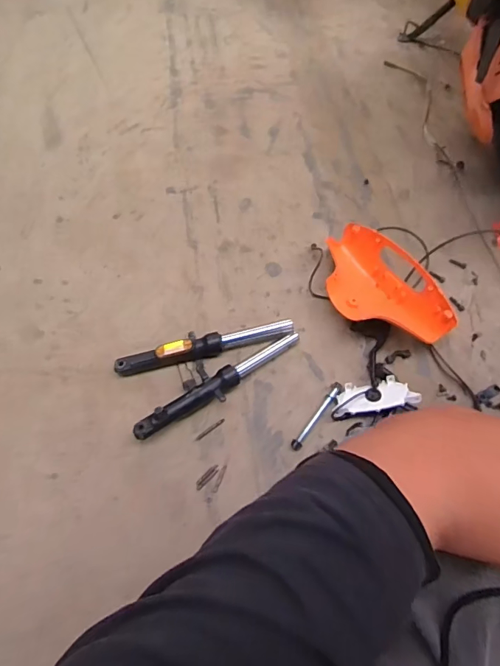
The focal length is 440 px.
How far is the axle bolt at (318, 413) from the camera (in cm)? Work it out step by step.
Edge pixels: (340, 384), (292, 450)
Real span ~ 15.3 cm
Span in pixels = sqrt((340 - 292)**2 + (450 - 384)**2) = 82 px
Distance from the camera = focal length * real span / span in pixels = 440 * 15.3 / 82 = 82.1 cm
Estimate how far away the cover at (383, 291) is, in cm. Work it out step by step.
Edge pixels: (326, 239), (446, 334)
Real span ~ 31.0 cm
Span in pixels = sqrt((446 - 326)**2 + (334 - 239)**2) = 153 px
Distance from the camera = focal length * real span / span in pixels = 440 * 31.0 / 153 = 89.2 cm
